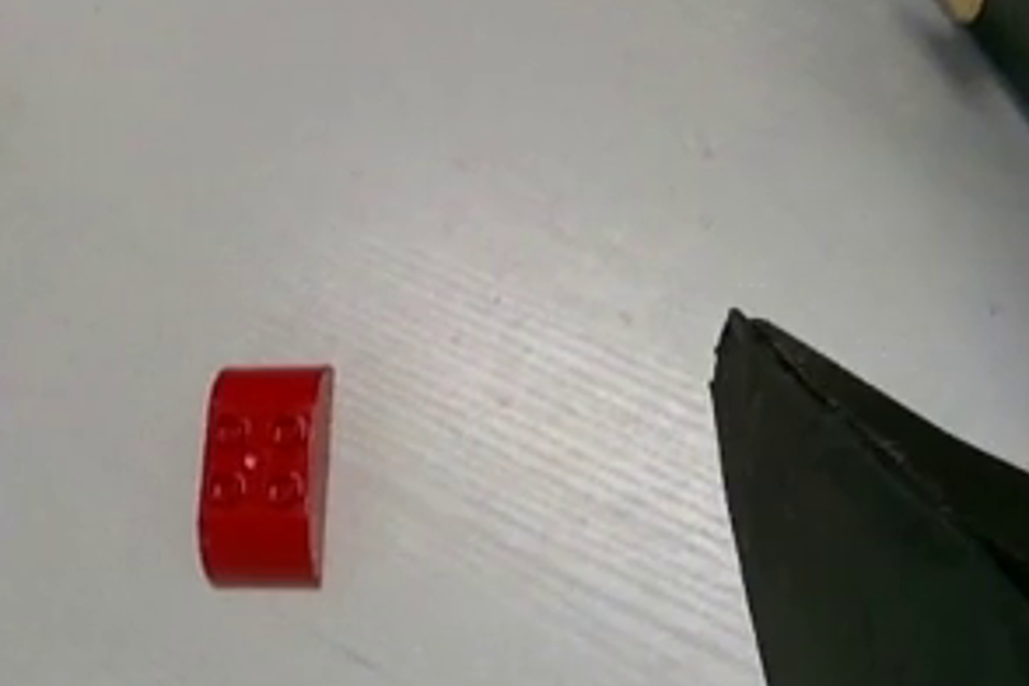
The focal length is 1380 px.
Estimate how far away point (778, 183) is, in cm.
40.5
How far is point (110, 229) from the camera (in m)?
0.44
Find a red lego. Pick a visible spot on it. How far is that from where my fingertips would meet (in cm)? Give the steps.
Where the fingertips would meet: pixel (349, 347), depth ≈ 14.9 cm
Red lego: pixel (260, 505), depth ≈ 37.5 cm
Ahead = object depth − fingertip depth = 37.5 − 14.9 = 22.6 cm
Right of the fingertips ≈ -3.4 cm
Down from the fingertips ≈ 6.8 cm
Distance = √(ahead² + right² + down²) = √(22.6² + (-3.4)² + 6.8²) = 23.8 cm
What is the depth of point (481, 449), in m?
0.39
